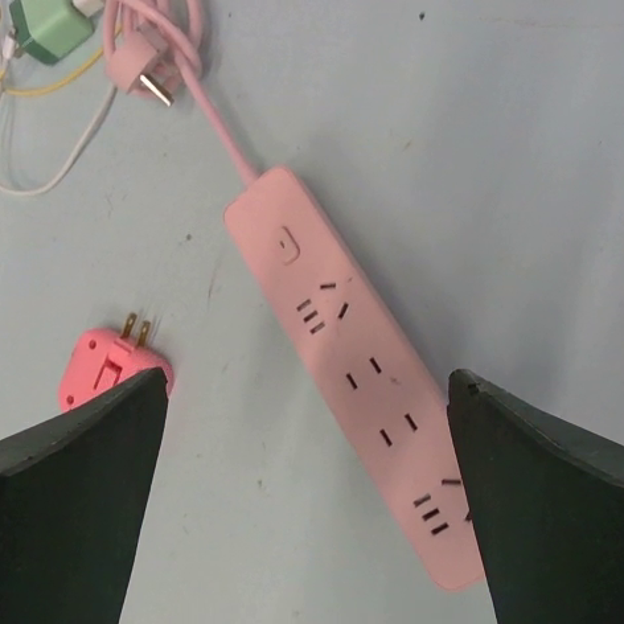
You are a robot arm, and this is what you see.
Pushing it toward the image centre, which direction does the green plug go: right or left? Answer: right
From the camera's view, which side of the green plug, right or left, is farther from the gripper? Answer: left
